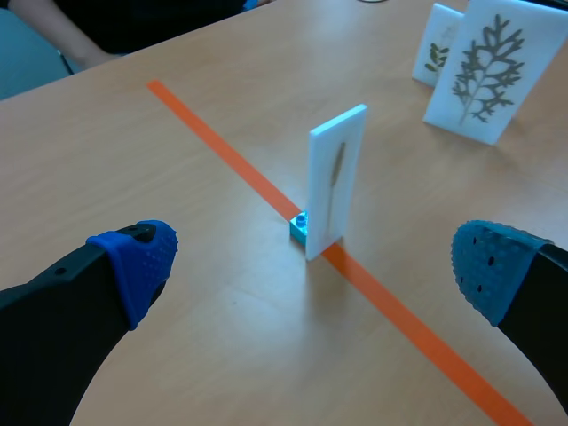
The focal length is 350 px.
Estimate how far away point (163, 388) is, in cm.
26.3
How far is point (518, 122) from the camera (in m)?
0.440
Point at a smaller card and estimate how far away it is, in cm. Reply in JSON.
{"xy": [436, 49], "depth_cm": 46.0}
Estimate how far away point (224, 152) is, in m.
0.411
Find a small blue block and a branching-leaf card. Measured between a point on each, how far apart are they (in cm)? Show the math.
Small blue block: at (299, 226), depth ≈ 32.5 cm
Branching-leaf card: at (485, 75), depth ≈ 37.1 cm
Offset across the image ≈ 25.8 cm
Depth offset = 37.1 − 32.5 = 4.6 cm
Distance = √(offset across the image² + depth offset²) = √(25.8² + 4.6²) = 26.2 cm
